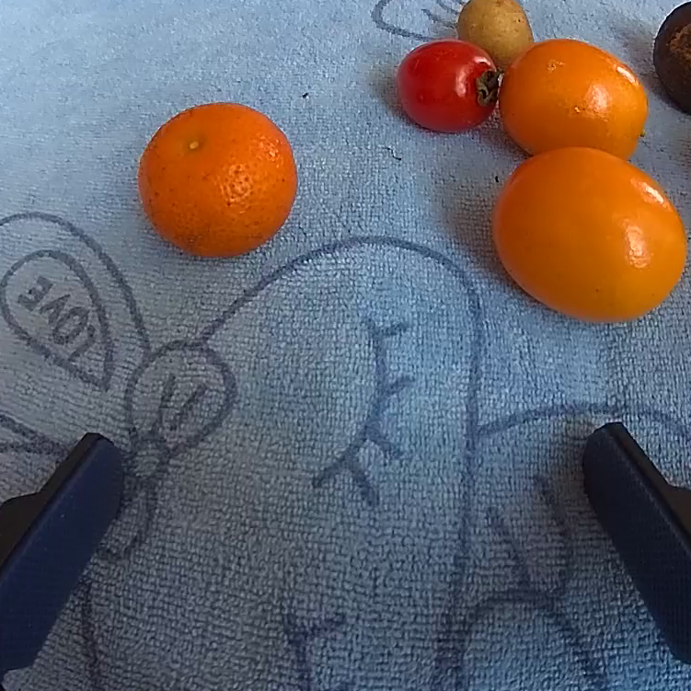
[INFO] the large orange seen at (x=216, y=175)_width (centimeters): 3.7
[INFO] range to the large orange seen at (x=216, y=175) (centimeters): 12.2
